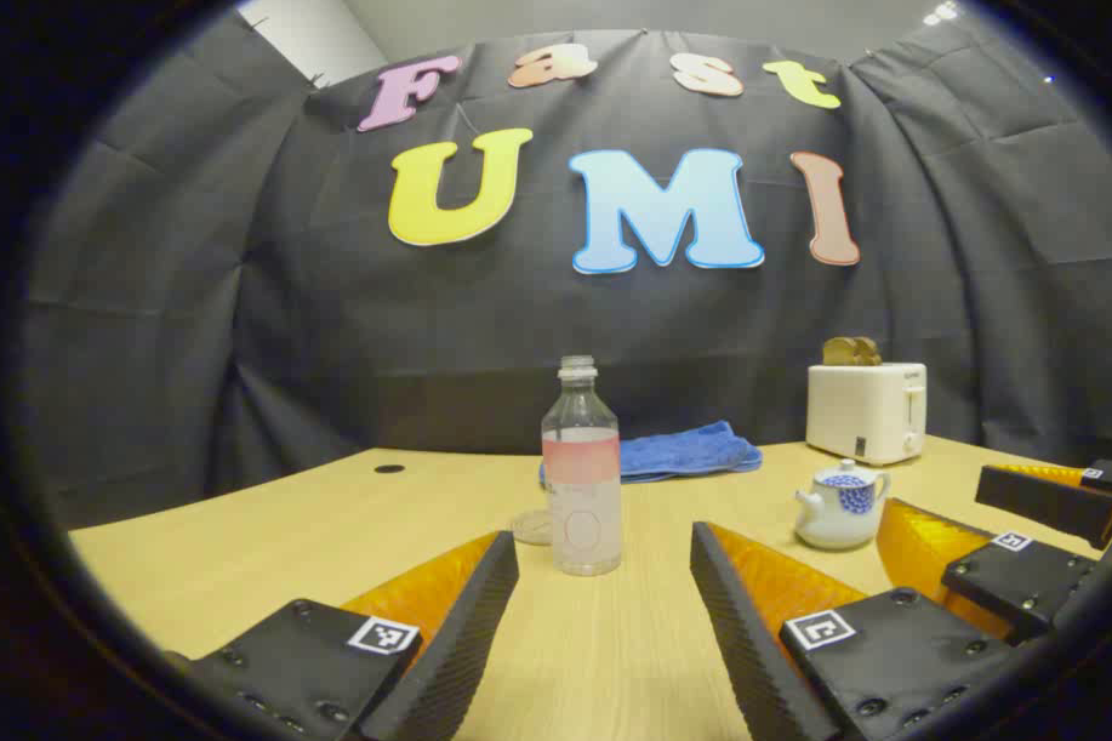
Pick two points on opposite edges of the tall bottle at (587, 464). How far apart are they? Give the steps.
Physical size ≈ 6.0 cm
Edge pixels: (544, 467), (618, 463)
Size in pixels = sqrt((618 - 544)^2 + (467 - 463)^2) = 74 px
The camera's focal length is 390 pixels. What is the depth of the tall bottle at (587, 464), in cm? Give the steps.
Depth = focal length * physical size / size in pixels = 390 * 6.0 / 74 = 31.6 cm
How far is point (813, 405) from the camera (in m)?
0.65
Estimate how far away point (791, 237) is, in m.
0.72
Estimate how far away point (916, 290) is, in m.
0.69
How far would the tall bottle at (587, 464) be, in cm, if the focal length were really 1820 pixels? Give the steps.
Depth = focal length * physical size / size in pixels = 1820 * 6.0 / 74 = 147.6 cm
